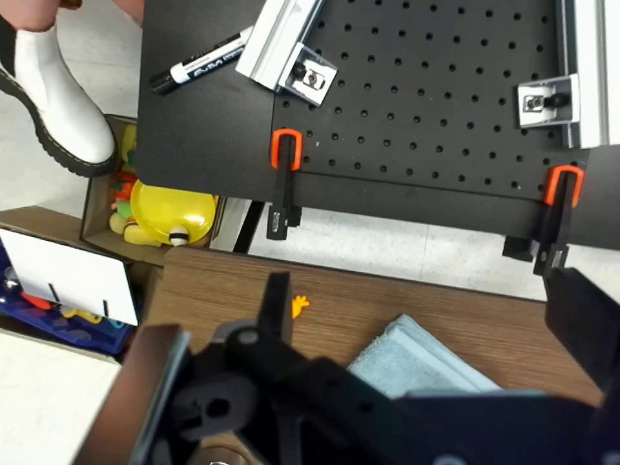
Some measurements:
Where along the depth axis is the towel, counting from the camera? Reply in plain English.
From the viewpoint of this photo, the towel is 51.7 cm away.
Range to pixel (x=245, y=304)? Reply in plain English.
Along the camera's viewing axis, pixel (x=245, y=304) is 55.5 cm out.
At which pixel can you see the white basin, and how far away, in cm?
There isn't a white basin in this view.
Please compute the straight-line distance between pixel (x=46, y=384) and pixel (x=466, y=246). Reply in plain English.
The segment joining pixel (x=46, y=384) and pixel (x=466, y=246) has a length of 123.9 cm.
